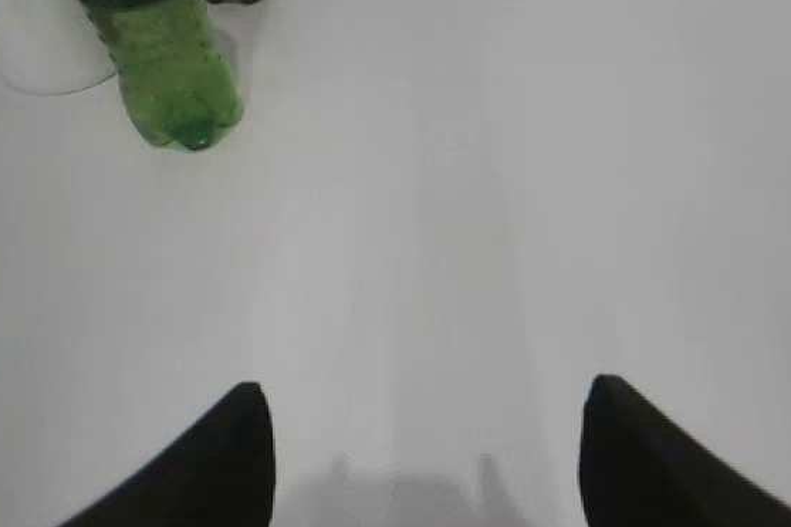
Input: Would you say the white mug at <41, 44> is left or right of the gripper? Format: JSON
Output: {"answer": "left"}
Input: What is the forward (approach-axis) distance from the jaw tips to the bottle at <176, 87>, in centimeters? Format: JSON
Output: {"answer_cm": 27.5}
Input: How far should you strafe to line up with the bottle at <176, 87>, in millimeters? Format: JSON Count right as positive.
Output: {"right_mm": -125}
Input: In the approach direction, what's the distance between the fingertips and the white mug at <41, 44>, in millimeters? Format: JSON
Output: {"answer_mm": 327}
